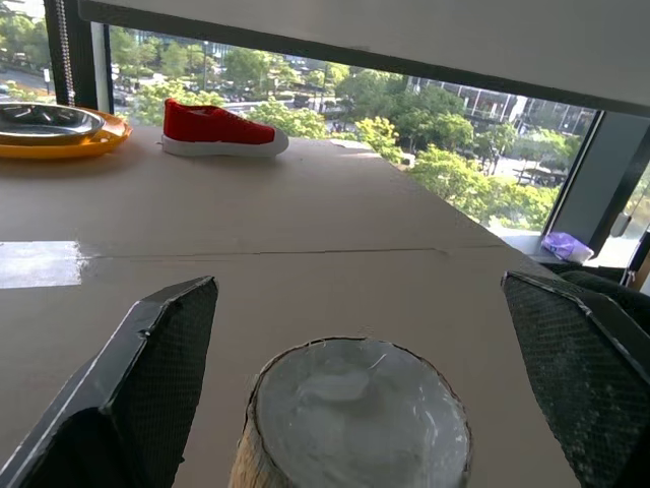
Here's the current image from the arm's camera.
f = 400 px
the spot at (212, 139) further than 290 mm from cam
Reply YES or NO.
YES.

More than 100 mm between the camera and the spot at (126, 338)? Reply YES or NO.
NO.

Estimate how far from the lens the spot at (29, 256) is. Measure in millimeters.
272 mm.

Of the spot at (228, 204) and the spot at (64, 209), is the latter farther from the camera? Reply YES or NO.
NO.

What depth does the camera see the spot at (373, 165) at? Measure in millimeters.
623 mm.

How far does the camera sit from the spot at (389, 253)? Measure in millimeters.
365 mm.

